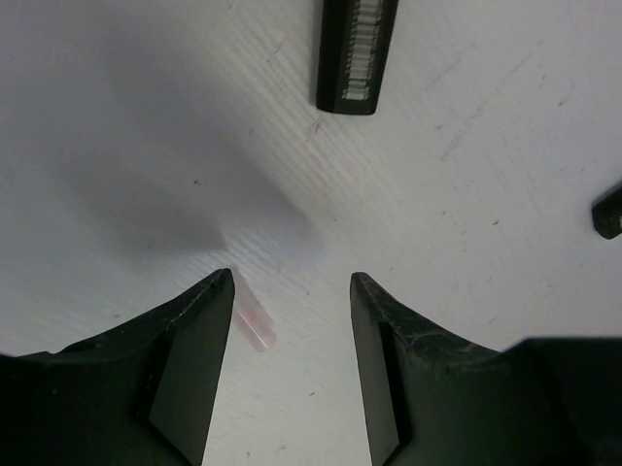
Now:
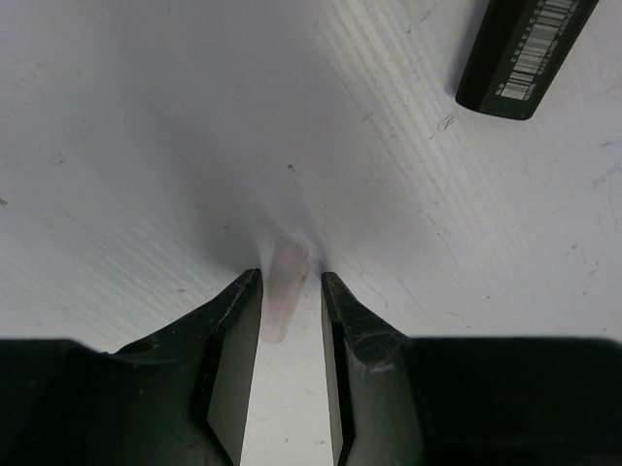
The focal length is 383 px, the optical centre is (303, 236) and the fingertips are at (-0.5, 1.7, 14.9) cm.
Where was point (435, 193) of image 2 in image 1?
[322, 186]
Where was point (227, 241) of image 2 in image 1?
[152, 259]
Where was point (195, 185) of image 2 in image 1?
[114, 211]
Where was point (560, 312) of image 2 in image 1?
[451, 271]
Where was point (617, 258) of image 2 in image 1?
[478, 216]
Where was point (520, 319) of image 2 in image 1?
[422, 284]
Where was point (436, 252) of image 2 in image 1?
[336, 237]
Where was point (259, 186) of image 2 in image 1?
[171, 204]
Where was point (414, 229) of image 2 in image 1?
[313, 220]
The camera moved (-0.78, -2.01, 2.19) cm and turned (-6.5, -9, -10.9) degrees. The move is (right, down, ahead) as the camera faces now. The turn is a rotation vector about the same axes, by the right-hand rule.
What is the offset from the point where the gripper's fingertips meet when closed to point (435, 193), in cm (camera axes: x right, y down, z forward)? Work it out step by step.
In image 1: (322, 186)
Lens distortion: small
Corrected for the turn = (322, 186) rotated by (6.5, 9, 10.9) degrees = (398, 150)
Shift in y = 150 - 193 = -43 px
Pixels from centre = 150 - 236 = -86 px
Depth = (focal length · move down - pixels from centre · move ahead) / shift = (383 · (-2.01) - (-86) · 2.19) / (-43) = (-769.83 - (-188.34)) / (-43) = -581.49 / (-43) = 13.5 cm
Right of the camera = (x - centre x) · depth / focal length = (435 - 303) · 13.5 / 383 = 4.7 cm
Down from the camera = (y - centre y) · depth / focal length = (193 - 236) · 13.5 / 383 = -1.5 cm
Offset = (right, down, depth) - fingertips = (4.7, -1.5, 13.5) - (-0.5, 1.7, 14.9) = (5.2, -3.2, -1.4) cm
Between the fingers? no
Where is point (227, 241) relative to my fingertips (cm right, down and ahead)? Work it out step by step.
In image 1: (152, 259)
Lens distortion: small
Corrected for the turn = (152, 259) rotated by (6.5, 9, 10.9) degrees = (220, 193)
Shift in y = 193 - 241 = -48 px
Pixels from centre = 193 - 236 = -43 px
Depth = (focal length · move down - pixels from centre · move ahead) / shift = (383 · (-2.01) - (-43) · 2.19) / (-48) = (-769.83 - (-94.17)) / (-48) = -675.66 / (-48) = 14.1 cm
Right of the camera = (x - centre x) · depth / focal length = (227 - 303) · 14.1 / 383 = -2.8 cm
Down from the camera = (y - centre y) · depth / focal length = (241 - 236) · 14.1 / 383 = 0.2 cm
Offset = (right, down, depth) - fingertips = (-2.8, 0.2, 14.1) - (-0.5, 1.7, 14.9) = (-2.3, -1.5, -0.8) cm
Between the fingers? maybe
